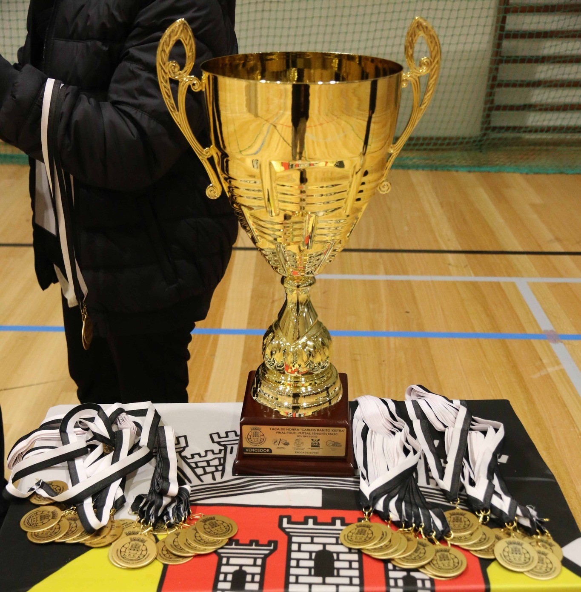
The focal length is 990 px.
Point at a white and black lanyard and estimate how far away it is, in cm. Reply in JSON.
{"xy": [60, 185], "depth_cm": 166.7}
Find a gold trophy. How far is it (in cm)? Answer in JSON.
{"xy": [299, 209], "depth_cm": 138.6}
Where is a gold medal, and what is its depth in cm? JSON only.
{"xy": [133, 551], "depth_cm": 136.9}
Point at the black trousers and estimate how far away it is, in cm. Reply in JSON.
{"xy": [127, 364], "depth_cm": 194.0}
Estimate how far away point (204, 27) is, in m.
1.55
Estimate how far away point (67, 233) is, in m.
1.72
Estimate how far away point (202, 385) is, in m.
2.72
